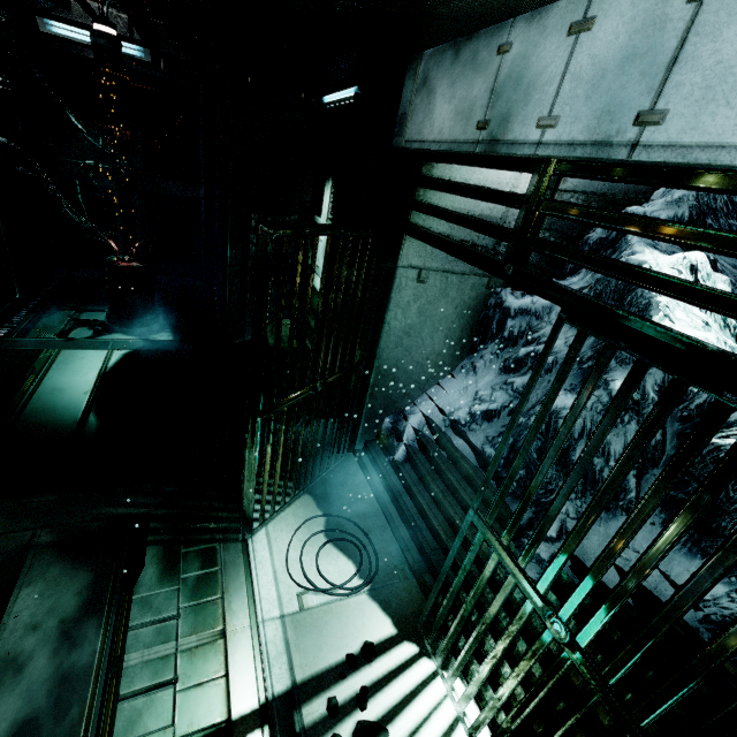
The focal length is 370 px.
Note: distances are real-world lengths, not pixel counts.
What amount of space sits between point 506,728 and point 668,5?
3.72 m

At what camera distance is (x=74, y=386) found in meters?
5.18

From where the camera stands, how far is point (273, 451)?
483 cm

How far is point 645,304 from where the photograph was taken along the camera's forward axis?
10.1ft

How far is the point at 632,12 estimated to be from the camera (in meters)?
1.48

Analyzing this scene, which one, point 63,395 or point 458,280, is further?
point 63,395

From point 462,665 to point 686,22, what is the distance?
12.1ft

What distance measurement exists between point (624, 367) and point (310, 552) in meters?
3.32

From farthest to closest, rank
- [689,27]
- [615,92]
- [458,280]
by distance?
1. [458,280]
2. [615,92]
3. [689,27]

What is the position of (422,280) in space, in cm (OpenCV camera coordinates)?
(61, -100, 416)

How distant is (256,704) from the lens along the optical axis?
260 centimetres

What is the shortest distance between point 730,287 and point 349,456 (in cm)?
443

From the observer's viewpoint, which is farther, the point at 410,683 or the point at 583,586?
the point at 410,683

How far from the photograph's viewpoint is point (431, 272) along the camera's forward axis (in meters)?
4.16

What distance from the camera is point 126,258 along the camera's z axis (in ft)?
23.2

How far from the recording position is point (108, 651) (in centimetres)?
269

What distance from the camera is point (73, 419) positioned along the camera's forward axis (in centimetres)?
462

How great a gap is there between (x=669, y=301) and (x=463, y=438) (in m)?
2.34

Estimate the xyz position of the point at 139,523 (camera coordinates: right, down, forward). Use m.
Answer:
(-2.23, 1.51, 3.60)

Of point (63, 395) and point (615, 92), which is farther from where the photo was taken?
point (63, 395)

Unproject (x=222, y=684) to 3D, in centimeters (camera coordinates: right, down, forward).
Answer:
(-105, 228, 266)

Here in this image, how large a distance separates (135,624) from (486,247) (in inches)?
191

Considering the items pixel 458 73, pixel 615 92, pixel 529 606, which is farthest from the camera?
pixel 458 73
